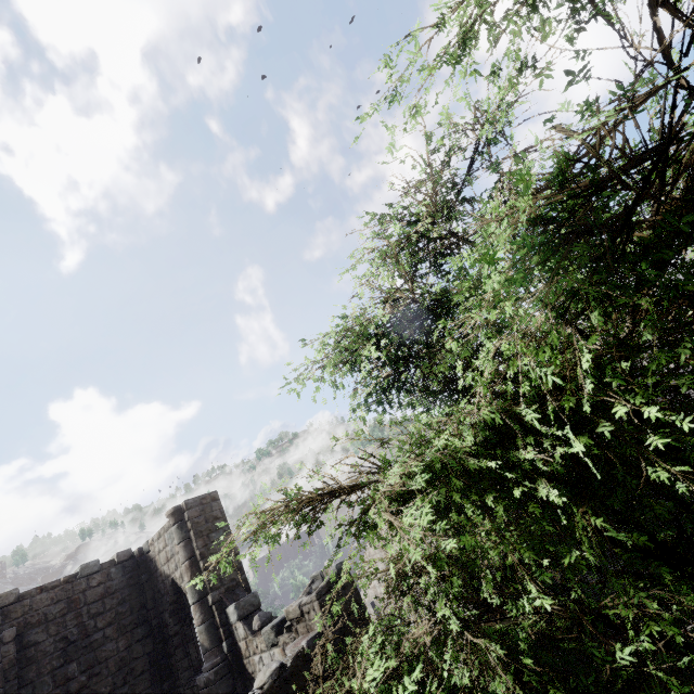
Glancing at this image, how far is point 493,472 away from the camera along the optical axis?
108 inches

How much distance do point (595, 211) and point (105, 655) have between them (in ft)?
59.9

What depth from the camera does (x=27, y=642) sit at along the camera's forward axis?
11.2 metres

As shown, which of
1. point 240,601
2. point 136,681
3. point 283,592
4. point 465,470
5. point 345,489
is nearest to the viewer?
point 465,470

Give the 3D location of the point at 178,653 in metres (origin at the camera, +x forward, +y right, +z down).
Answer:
(12.44, -6.04, 10.98)

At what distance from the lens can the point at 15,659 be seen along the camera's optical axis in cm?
1067

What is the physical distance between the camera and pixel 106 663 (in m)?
12.0

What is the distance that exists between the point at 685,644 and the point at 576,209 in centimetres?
532

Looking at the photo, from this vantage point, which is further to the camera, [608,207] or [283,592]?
[283,592]

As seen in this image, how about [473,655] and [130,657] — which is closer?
[473,655]

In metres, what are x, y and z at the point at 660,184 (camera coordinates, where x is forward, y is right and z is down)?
(1.90, 1.72, -0.89)

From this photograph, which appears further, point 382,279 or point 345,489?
point 382,279

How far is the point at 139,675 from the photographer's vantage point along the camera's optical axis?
12.4 meters

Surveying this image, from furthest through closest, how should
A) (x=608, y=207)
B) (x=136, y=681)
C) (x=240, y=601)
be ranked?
(x=136, y=681) > (x=240, y=601) > (x=608, y=207)

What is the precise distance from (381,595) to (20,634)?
20.4 metres

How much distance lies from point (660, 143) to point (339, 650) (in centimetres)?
994

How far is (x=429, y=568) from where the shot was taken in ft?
7.85

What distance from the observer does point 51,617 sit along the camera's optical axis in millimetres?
11859

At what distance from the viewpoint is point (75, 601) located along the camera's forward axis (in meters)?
12.5

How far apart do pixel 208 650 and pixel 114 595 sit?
554 cm

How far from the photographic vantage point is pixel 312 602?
8.16 metres

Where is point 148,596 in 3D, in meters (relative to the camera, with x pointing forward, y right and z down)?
(13.56, -7.78, 9.77)

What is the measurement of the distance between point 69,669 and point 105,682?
1.25 m
